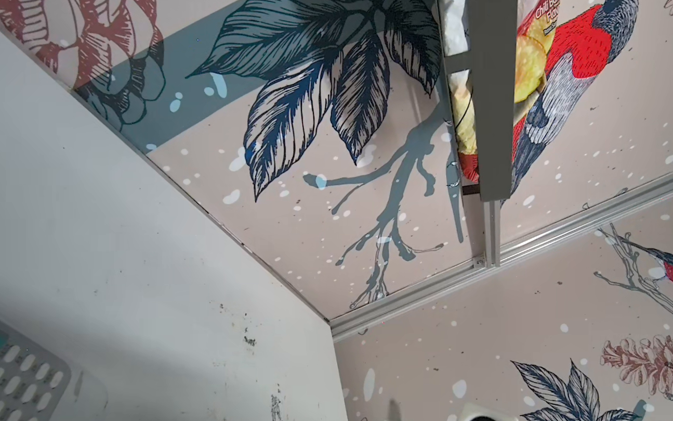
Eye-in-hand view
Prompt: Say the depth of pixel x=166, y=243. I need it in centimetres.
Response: 40.3 cm

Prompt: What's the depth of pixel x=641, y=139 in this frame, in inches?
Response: 25.2 in

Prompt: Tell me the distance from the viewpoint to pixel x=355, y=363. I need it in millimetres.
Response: 813 mm

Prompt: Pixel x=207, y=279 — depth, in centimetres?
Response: 44.2 cm

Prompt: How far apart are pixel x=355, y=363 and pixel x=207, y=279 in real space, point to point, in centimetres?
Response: 49.6 cm

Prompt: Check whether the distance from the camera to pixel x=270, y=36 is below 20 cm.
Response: no

